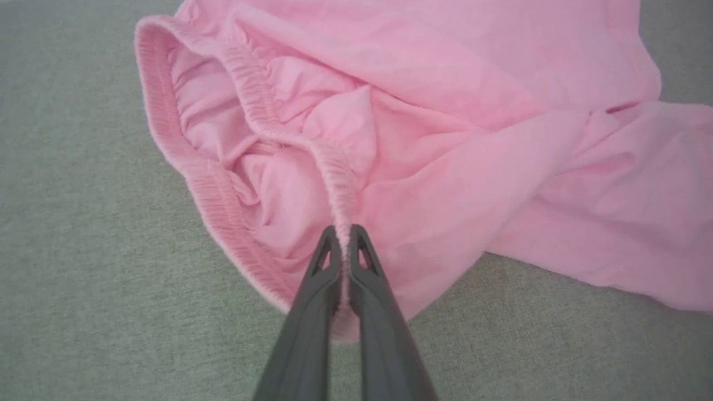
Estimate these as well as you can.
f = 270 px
Query: I'm trying to figure out how much farther back the gathered waistband at (x=261, y=106) is than the spot at (x=323, y=257). Any idea? Use centimetres.
Result: My estimate is 5.4 centimeters.
Query: The spot at (x=589, y=120) or the spot at (x=154, y=75), farther from camera?
Result: It's the spot at (x=154, y=75).
Query: The spot at (x=408, y=287) from the spot at (x=589, y=120), distance? Use centimetres.
Result: Straight line: 12.1 centimeters.
Query: Of the two, the spot at (x=592, y=215) and the spot at (x=408, y=287), which one is farther back?
Result: I'd go with the spot at (x=592, y=215).
